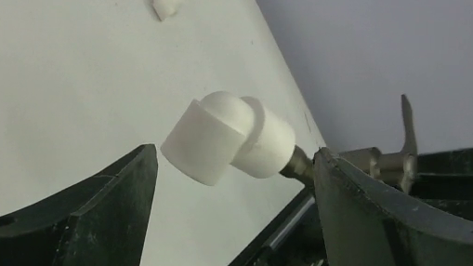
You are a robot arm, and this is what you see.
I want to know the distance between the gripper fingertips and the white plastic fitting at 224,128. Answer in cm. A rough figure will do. ~2 cm
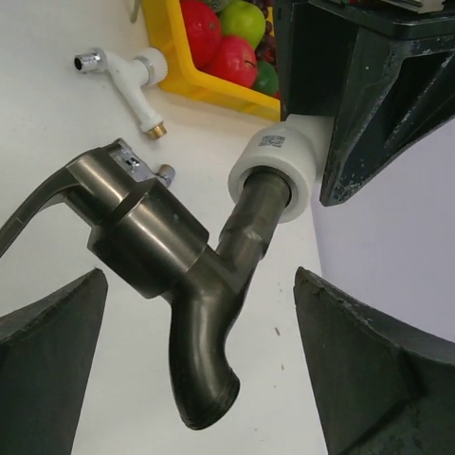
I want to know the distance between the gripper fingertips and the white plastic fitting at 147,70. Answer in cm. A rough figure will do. ~33 cm
